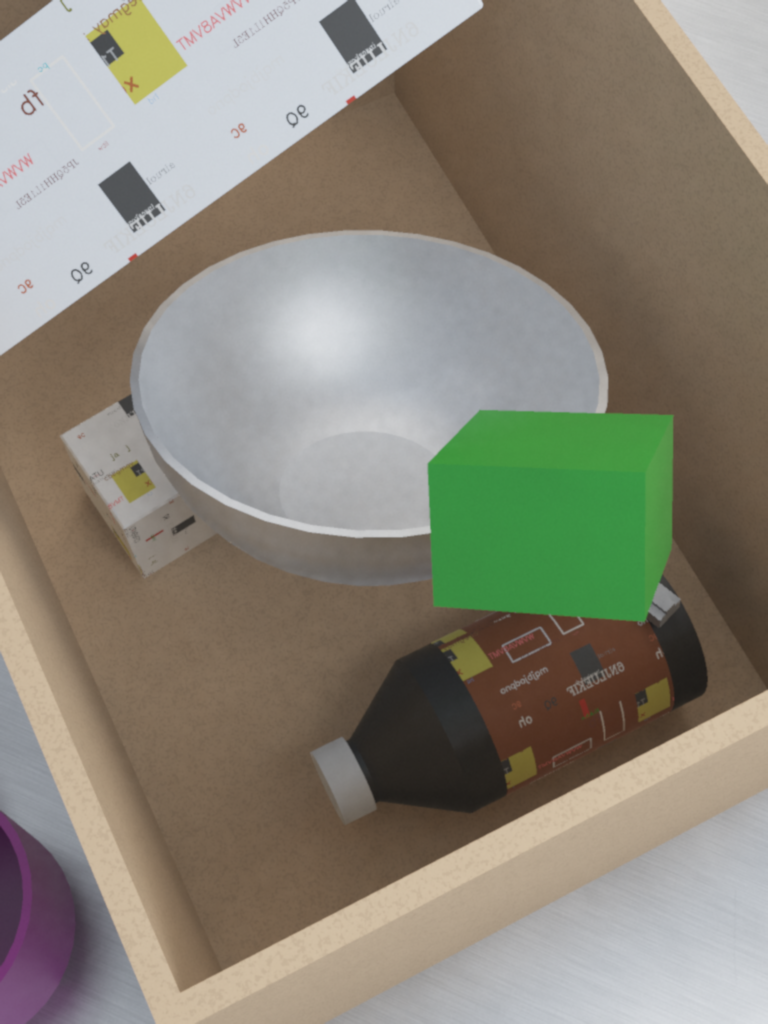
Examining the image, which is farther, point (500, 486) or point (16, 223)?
point (16, 223)

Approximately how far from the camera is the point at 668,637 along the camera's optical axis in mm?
526

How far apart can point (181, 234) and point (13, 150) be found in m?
0.254

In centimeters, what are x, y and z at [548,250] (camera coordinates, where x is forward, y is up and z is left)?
(59.9, 11.0, -6.9)

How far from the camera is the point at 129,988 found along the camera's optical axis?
21.18 inches

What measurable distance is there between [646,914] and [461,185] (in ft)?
1.103

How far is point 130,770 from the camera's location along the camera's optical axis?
54.0cm

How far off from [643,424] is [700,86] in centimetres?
10.9

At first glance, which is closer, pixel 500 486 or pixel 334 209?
pixel 500 486

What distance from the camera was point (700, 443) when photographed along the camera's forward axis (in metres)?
0.540

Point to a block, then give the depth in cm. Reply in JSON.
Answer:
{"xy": [552, 513], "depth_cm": 37.6}

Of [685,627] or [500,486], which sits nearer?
[500,486]

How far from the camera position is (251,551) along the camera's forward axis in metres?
0.468

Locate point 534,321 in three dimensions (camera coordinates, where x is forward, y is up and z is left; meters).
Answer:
(0.539, 0.072, -0.057)

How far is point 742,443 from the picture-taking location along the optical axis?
507mm

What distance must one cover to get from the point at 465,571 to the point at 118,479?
0.210 metres

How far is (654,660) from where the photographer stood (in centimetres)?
52.5

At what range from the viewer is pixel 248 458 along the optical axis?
54.3cm
